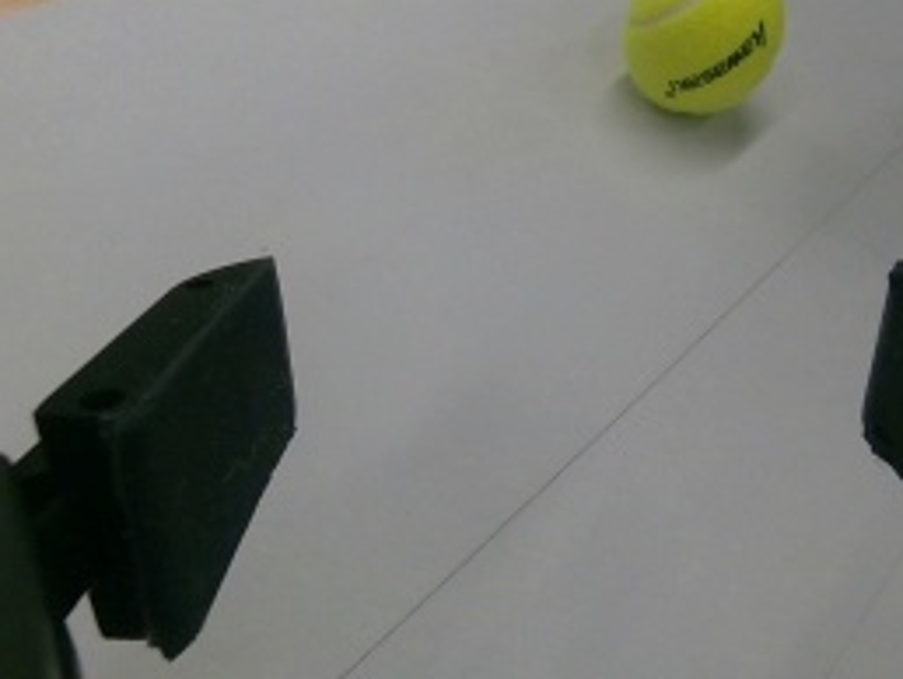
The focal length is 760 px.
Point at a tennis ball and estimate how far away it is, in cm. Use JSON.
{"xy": [705, 26], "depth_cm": 29.4}
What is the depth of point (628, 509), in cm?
22.7
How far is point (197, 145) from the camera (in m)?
0.286
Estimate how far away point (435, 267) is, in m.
0.268
